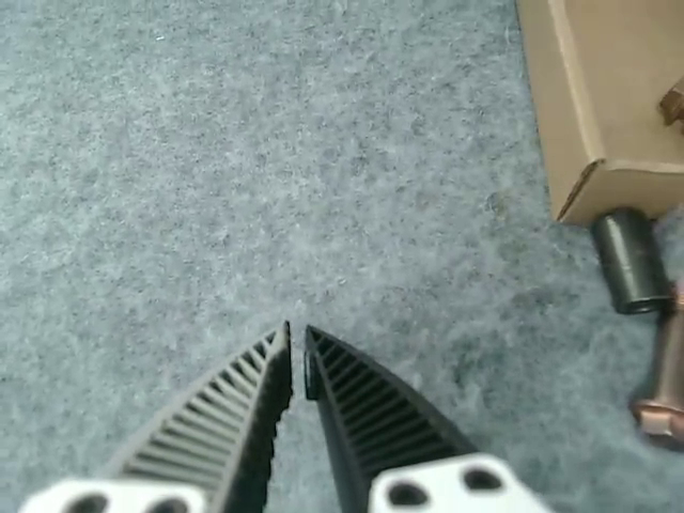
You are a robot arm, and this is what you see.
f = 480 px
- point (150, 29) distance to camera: 11.4in.
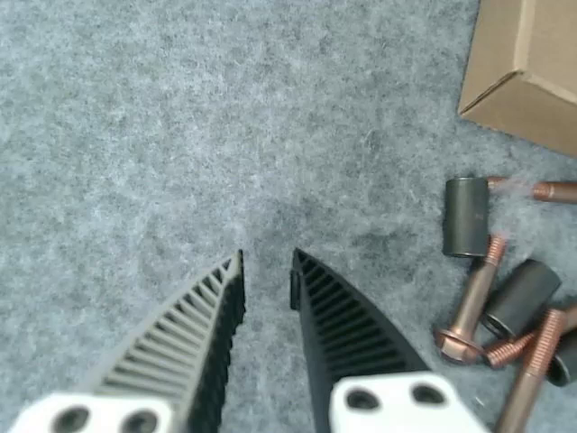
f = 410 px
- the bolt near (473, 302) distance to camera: 6.8in.
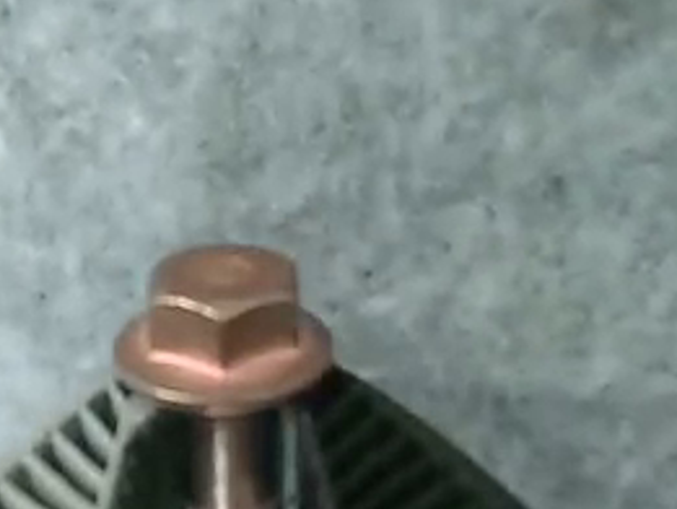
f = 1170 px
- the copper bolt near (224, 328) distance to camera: 4.4in.
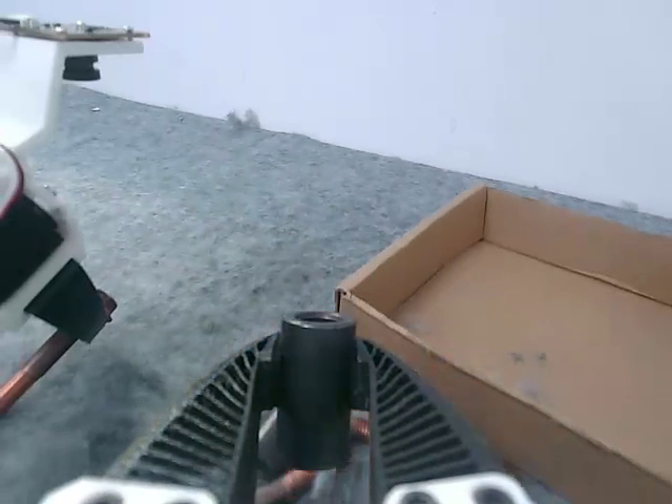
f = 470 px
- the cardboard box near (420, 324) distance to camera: 10.8in.
